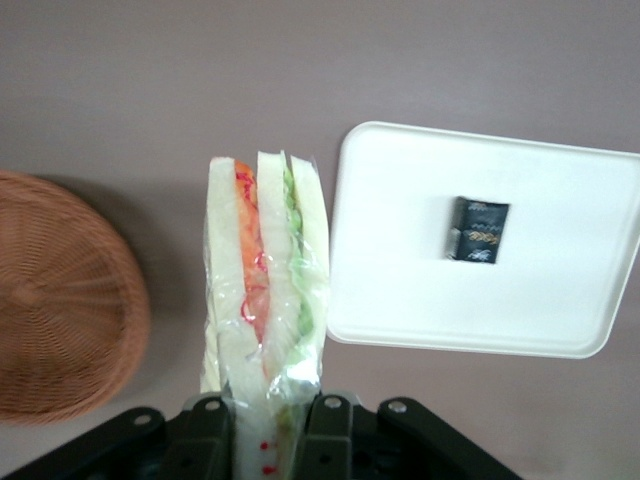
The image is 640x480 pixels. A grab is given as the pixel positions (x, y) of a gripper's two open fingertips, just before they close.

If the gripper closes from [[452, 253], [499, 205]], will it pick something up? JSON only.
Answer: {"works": false, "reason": "too_narrow"}

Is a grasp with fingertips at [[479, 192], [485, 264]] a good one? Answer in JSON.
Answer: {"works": true}

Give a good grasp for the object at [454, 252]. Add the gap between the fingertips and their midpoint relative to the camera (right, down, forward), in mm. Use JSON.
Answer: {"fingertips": [[444, 226], [506, 233]], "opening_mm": 77, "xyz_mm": [183, -18, 463]}

